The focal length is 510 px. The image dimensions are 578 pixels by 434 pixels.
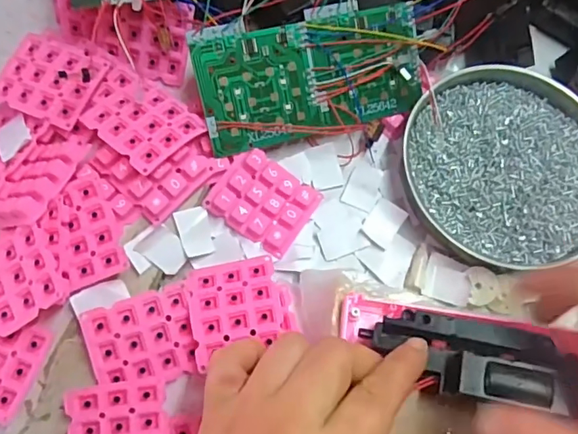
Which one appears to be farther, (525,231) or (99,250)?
(525,231)

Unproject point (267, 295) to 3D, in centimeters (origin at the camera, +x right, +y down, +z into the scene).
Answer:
(-1.2, 4.4, 28.7)

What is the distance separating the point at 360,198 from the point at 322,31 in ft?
0.347

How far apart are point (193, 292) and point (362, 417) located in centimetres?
12.6

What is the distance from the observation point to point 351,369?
0.222 meters

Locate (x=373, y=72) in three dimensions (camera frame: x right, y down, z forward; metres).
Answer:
(0.054, -0.093, 0.328)

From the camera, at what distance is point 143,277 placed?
0.294 m

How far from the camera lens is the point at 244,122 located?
1.020 feet

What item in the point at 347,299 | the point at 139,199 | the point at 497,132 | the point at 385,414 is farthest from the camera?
the point at 497,132

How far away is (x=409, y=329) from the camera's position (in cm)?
25.5

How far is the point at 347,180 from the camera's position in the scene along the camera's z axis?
33.1cm

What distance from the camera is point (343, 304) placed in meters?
0.271

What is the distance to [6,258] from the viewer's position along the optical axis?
0.274m

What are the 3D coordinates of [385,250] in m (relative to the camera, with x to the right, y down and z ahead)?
(0.060, 0.021, 0.316)

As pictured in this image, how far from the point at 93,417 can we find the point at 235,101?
19.1cm

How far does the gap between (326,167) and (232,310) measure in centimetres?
11.2

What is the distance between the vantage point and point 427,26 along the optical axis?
13.06 inches

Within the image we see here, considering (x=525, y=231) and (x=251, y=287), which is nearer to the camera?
(x=251, y=287)

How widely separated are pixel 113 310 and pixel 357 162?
0.575ft

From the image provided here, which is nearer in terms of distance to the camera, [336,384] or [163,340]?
[336,384]

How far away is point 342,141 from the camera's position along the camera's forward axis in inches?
13.28

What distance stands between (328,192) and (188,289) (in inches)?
4.23

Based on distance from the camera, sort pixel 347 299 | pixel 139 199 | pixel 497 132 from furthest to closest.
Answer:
pixel 497 132 > pixel 139 199 > pixel 347 299
